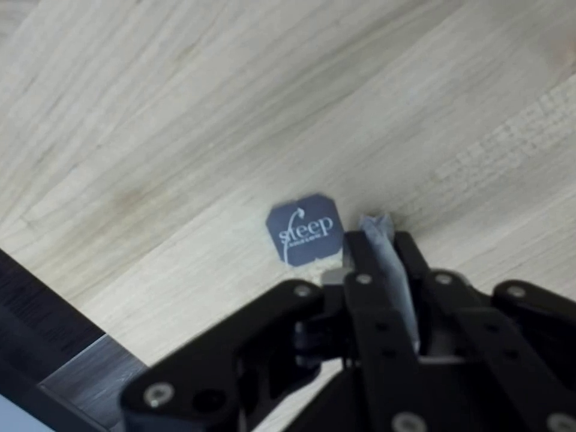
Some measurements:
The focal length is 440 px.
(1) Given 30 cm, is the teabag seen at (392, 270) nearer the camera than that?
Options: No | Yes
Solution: Yes
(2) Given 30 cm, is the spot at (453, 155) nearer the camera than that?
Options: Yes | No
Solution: Yes
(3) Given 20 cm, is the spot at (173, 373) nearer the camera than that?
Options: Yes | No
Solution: Yes
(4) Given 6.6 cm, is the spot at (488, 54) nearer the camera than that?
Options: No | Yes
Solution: No
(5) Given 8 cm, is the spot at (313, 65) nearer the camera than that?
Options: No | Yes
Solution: No
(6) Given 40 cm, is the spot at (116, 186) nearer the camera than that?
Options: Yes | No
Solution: Yes
